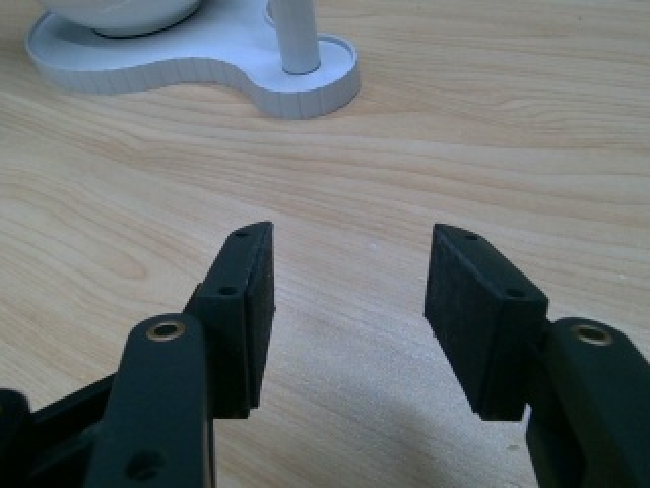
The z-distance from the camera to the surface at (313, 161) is 20.0 cm.
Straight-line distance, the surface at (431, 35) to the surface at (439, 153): 11.1 cm.
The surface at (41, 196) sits 20.2 cm from the camera.
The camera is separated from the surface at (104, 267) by 17.1 cm.
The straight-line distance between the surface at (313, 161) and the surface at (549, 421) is 15.2 cm.
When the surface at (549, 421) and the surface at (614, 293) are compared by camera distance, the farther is the surface at (614, 293).
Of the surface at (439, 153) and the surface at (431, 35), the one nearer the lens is the surface at (439, 153).
